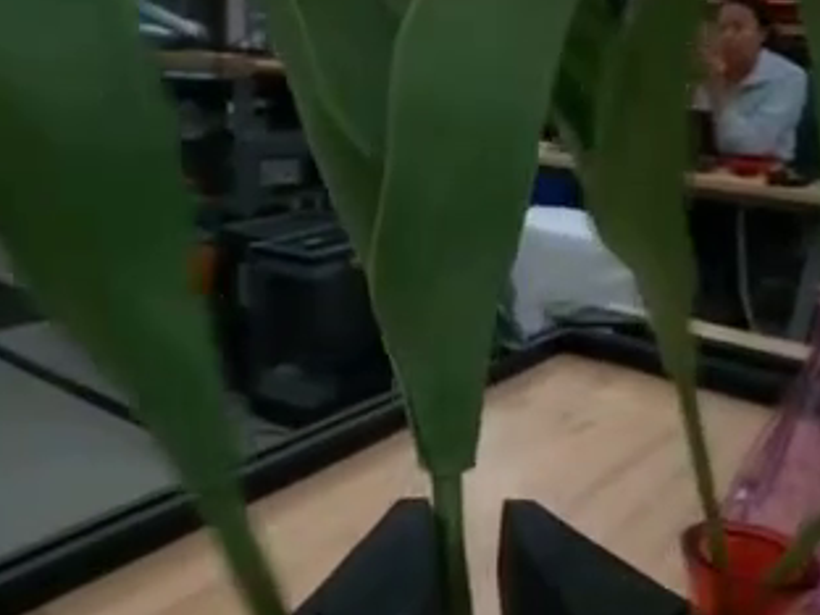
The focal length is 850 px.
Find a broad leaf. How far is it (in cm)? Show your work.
Location: (487, 17)
Endpoints: (387, 167), (526, 198)
Apparent size = √((526 - 387)² + (198 - 167)²) = 142 px
Actual size ≈ 1.7 cm
Depth = focal length × actual size / apparent size = 850 × 1.7 / 142 = 10.2 cm
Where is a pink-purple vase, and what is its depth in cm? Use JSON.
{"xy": [802, 463], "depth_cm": 39.2}
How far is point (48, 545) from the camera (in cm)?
38.2
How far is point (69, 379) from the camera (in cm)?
271.8
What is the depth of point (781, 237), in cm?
288.3
